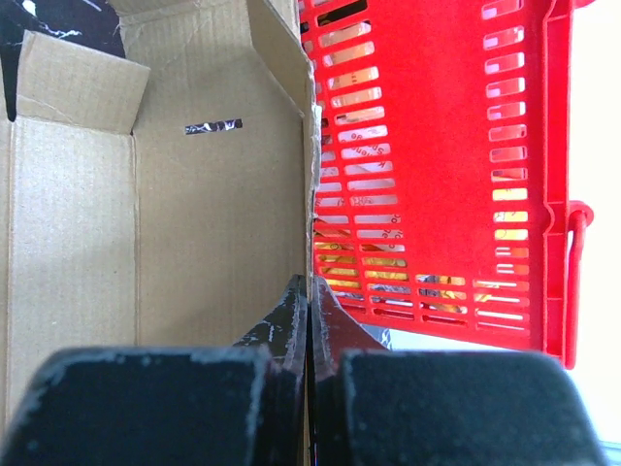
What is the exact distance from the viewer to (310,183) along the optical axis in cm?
14.2

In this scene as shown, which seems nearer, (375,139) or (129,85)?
(129,85)

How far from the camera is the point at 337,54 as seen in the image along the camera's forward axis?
301mm

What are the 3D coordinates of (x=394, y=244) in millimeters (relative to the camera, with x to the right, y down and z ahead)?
(73, 6, 349)

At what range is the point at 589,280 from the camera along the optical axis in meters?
0.57

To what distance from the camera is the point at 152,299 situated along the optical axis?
18.8 cm

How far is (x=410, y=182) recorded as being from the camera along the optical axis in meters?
0.32

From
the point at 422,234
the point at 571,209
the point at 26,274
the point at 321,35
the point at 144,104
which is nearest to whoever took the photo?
the point at 26,274

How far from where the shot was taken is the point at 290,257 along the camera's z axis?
0.17 metres

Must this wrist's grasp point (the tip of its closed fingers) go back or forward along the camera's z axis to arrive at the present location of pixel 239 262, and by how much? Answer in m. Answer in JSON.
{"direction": "forward", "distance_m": 0.027}

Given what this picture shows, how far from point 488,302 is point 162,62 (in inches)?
12.05

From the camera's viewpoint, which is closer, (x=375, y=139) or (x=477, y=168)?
(x=477, y=168)

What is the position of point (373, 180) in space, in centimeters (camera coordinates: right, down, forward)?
(5.1, -5.0, 33.1)

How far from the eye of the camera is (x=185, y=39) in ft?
0.60

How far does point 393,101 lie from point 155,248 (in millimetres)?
207

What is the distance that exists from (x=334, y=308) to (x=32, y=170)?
0.472ft

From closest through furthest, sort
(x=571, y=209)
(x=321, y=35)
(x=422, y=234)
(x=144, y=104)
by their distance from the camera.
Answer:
1. (x=144, y=104)
2. (x=571, y=209)
3. (x=321, y=35)
4. (x=422, y=234)

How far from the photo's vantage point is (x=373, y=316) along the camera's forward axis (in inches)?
15.44

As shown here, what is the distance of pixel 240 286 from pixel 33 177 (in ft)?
0.33

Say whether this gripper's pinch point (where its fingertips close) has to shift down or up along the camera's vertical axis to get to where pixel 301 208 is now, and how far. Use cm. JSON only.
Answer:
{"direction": "up", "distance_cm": 3.2}

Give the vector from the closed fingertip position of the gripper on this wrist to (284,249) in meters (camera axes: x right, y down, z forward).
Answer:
(-0.011, -0.014, 0.018)

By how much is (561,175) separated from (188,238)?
9.66 inches

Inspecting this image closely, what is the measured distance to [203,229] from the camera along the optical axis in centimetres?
18.2

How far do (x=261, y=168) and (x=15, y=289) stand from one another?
0.11 meters

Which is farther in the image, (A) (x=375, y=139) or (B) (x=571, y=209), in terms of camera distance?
(A) (x=375, y=139)

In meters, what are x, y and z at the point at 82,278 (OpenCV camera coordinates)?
(-0.105, 0.019, 0.172)

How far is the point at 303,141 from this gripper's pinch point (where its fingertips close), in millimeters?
62
